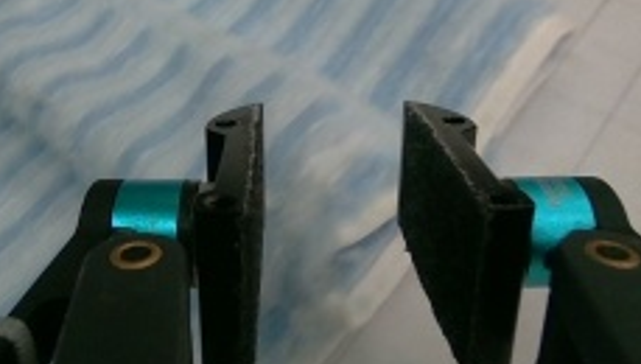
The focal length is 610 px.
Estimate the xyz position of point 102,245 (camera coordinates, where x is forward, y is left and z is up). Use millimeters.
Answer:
(69, 25, -7)

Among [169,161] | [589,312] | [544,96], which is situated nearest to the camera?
[589,312]

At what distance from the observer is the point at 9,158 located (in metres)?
0.178

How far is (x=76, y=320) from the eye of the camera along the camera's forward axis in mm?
57

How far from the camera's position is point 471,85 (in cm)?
17.4

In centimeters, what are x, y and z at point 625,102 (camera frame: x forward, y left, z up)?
(17.4, -8.4, 2.2)

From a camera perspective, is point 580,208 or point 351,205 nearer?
point 580,208

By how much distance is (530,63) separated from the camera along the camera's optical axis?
0.175 meters

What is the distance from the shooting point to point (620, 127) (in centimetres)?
16.9

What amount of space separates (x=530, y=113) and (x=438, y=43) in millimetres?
33

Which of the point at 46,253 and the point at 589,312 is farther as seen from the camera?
the point at 46,253

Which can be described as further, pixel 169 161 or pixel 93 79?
pixel 93 79

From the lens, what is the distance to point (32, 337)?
6.2 cm

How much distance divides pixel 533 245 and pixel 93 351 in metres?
0.052

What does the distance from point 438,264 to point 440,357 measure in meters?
0.060

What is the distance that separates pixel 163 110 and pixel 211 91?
0.016m

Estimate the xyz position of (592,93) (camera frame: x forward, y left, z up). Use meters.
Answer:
(0.177, -0.076, 0.025)

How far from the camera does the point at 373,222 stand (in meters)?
0.135

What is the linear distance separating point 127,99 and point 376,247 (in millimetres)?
89

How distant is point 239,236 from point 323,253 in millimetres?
66

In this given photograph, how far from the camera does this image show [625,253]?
0.235 feet

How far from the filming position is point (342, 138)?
14.1cm

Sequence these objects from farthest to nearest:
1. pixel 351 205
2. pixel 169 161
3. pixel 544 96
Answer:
pixel 544 96 → pixel 169 161 → pixel 351 205
